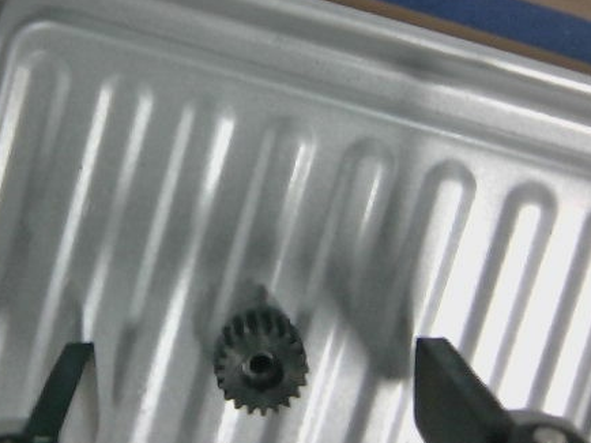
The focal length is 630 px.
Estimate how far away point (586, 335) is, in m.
0.16
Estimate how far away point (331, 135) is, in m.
0.15
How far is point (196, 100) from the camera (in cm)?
15.3
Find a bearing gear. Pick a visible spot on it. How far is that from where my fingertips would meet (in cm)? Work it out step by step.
Where the fingertips would meet: pixel (252, 364), depth ≈ 16.0 cm
Bearing gear: pixel (262, 367), depth ≈ 14.7 cm
Ahead = object depth - fingertip depth = 14.7 - 16.0 = -1.3 cm
Right of the fingertips ≈ 0.1 cm
Down from the fingertips ≈ -0.4 cm
Distance = √(ahead² + right² + down²) = √((-1.3)² + 0.1² + (-0.4)²) = 1.4 cm
